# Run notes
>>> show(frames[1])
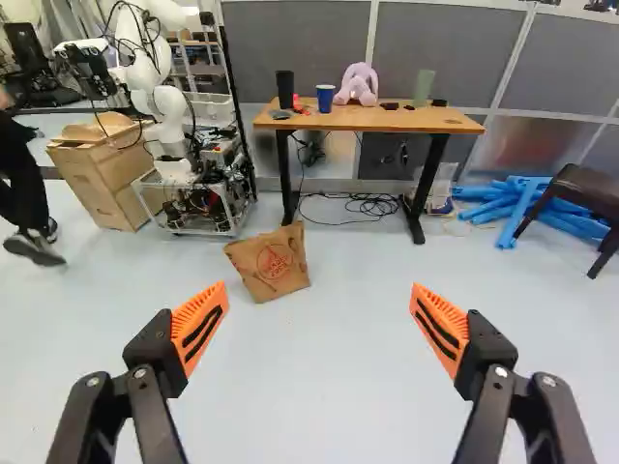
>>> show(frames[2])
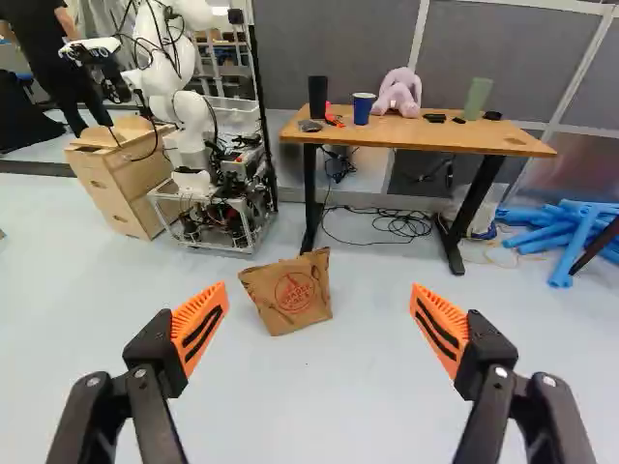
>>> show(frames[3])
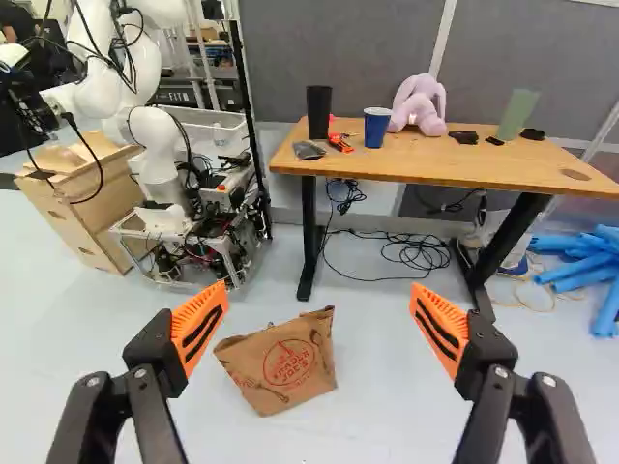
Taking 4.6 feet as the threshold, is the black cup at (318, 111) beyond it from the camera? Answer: no
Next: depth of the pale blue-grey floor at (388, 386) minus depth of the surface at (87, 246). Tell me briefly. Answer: I'd say -0.7 feet.
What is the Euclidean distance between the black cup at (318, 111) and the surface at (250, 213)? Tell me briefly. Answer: Somewhere around 1.9 feet.
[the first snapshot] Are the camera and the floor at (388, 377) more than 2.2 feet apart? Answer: yes
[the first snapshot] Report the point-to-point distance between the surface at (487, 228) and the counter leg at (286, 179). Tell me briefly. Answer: approx 4.5 feet
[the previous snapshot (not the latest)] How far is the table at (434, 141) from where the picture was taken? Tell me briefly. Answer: About 2.9 feet.
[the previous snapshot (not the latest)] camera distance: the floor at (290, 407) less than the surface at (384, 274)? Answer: yes
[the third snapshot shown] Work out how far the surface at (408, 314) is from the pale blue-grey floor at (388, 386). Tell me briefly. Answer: Somewhere around 1.1 feet.
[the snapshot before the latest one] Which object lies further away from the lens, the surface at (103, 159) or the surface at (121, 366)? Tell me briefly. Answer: The surface at (103, 159) lies farther out.
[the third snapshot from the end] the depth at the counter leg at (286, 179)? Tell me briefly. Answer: It's roughly 4.6 feet from the lens.
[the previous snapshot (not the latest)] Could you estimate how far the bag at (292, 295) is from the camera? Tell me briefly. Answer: Depth: 3.2 feet.
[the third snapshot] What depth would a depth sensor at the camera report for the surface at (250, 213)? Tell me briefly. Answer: 3.9 feet.
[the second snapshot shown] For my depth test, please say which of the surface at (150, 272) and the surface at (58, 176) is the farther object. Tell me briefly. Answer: The surface at (58, 176).
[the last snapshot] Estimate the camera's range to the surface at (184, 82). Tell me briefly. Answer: About 9.4 feet from the camera.
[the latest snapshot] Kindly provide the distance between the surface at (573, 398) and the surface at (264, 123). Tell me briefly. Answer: Close to 4.5 feet.
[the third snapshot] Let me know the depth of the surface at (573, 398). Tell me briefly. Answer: About 0.3 feet from the camera.
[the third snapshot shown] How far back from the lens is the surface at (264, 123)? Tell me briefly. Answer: The camera is 3.9 feet from the surface at (264, 123).
